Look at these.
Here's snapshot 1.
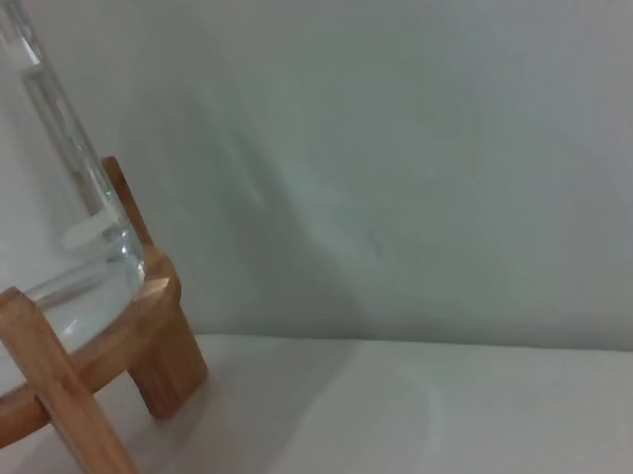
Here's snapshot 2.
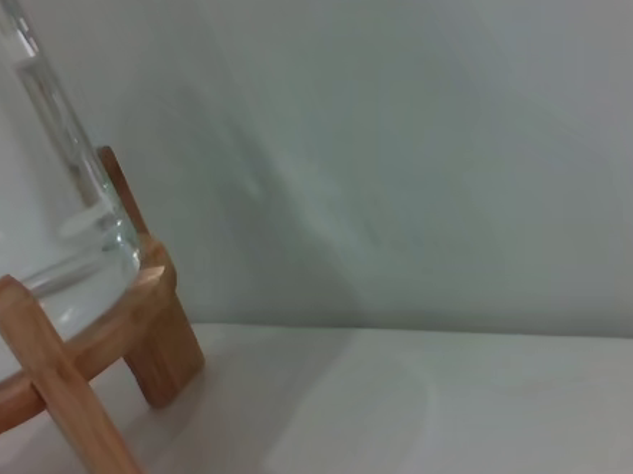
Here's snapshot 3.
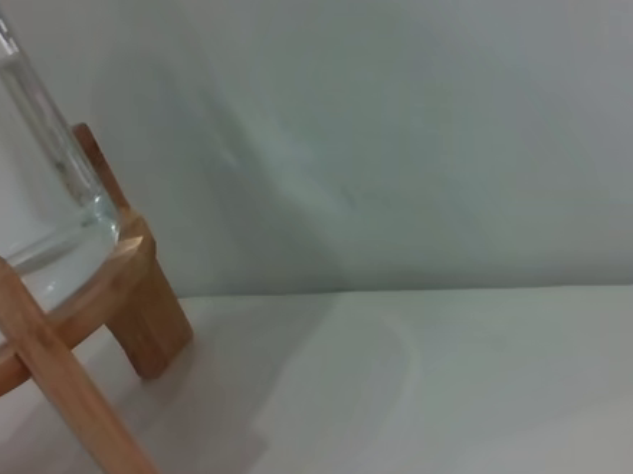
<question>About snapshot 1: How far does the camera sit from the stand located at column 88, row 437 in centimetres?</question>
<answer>31.7 cm.</answer>
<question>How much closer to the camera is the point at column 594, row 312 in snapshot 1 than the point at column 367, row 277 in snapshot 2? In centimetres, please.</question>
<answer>6.7 cm.</answer>
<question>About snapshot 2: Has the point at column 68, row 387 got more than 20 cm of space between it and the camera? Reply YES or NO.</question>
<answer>YES.</answer>
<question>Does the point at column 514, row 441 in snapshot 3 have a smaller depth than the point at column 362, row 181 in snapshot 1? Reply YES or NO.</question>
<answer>YES.</answer>
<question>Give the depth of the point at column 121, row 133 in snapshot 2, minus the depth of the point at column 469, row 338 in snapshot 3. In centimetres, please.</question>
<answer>10.1 cm.</answer>
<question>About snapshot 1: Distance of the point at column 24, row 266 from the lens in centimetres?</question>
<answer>33.8 cm.</answer>
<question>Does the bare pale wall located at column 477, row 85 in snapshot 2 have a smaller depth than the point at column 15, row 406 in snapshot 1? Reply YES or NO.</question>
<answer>NO.</answer>
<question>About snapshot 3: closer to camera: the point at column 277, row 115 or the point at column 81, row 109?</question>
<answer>The point at column 277, row 115.</answer>
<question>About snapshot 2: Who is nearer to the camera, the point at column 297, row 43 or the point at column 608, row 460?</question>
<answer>The point at column 608, row 460.</answer>
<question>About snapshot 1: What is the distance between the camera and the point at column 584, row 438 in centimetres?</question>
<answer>35.5 cm.</answer>
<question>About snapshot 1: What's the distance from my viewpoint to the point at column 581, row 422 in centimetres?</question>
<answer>36.4 cm.</answer>
